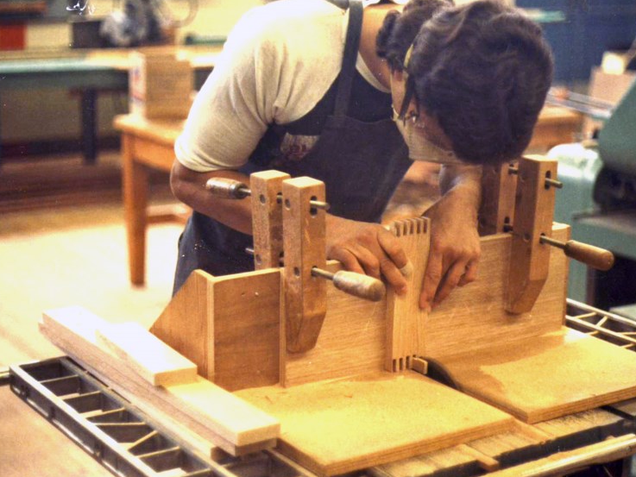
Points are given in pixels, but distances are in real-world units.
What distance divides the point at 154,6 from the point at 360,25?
13.8ft

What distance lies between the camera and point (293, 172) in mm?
1730

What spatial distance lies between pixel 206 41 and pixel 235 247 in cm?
461

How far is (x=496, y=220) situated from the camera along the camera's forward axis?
5.01 ft

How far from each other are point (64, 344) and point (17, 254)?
3.21 metres

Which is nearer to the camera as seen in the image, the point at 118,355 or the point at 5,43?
the point at 118,355

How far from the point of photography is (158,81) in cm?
379

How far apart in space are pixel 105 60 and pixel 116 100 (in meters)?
1.65

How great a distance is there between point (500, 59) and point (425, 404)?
455 millimetres

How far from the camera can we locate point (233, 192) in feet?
4.42

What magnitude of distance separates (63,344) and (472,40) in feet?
2.38

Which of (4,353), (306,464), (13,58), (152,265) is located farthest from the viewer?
(13,58)

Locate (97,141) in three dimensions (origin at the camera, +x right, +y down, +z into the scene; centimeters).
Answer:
(-143, -62, 656)

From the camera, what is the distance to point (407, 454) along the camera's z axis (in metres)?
1.18

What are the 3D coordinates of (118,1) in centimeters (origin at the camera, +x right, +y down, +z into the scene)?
(-127, -151, 646)

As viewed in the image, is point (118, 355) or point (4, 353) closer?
point (118, 355)

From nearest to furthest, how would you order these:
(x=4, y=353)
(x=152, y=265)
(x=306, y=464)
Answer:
1. (x=306, y=464)
2. (x=4, y=353)
3. (x=152, y=265)

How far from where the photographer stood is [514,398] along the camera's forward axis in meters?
1.33

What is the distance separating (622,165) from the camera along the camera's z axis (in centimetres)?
244

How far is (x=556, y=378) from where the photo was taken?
55.2 inches

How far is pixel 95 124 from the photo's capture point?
643 centimetres

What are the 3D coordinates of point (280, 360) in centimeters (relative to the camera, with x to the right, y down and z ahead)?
(-5, 16, 135)

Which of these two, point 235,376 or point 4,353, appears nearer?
point 235,376
